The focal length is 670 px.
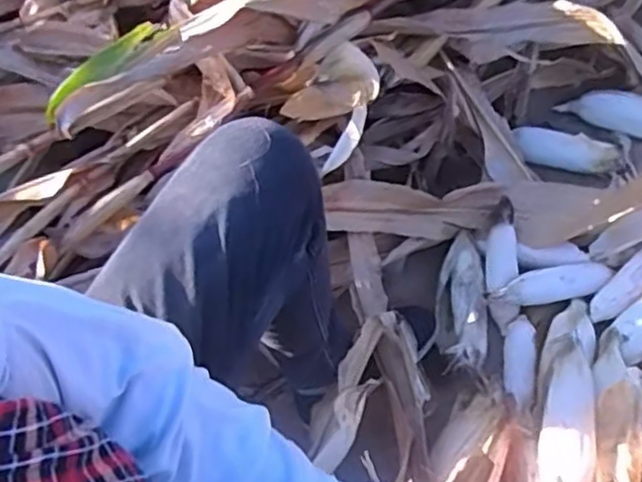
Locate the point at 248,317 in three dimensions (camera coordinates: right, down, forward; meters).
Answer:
(-0.065, 0.069, 0.608)

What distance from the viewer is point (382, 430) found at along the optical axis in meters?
0.986

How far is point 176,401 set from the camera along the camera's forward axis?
1.447 ft

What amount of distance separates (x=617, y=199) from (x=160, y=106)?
677 millimetres

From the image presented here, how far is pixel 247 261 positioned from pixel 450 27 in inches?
24.97

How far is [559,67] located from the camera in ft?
3.935

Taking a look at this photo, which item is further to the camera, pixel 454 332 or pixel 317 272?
pixel 454 332

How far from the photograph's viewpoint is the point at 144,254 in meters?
0.578

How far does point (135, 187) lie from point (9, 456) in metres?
0.603

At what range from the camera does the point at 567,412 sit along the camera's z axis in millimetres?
844

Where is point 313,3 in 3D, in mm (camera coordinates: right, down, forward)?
(-10, -301, 851)

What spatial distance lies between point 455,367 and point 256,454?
55.4 cm

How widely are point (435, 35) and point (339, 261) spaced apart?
386mm

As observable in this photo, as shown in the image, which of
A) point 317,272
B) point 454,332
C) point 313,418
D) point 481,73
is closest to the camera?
point 317,272

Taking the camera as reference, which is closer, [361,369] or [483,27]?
[361,369]

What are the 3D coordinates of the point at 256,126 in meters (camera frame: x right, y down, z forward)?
(-0.059, -0.106, 0.620)

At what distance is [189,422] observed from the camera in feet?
1.464

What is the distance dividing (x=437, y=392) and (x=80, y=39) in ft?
2.336

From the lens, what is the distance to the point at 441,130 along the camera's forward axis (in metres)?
1.057

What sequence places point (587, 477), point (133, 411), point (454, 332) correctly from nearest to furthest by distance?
point (133, 411), point (587, 477), point (454, 332)

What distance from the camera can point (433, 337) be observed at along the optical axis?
1.003m

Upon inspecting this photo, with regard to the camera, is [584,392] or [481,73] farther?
[481,73]

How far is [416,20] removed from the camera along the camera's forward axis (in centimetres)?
102.8
